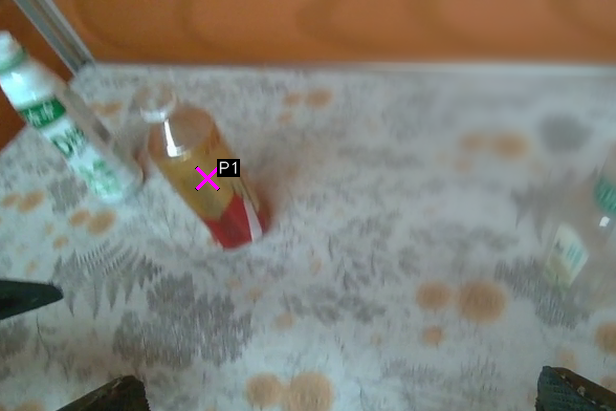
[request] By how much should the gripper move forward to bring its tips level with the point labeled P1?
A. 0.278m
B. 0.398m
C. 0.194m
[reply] A
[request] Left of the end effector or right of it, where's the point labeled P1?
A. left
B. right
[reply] A
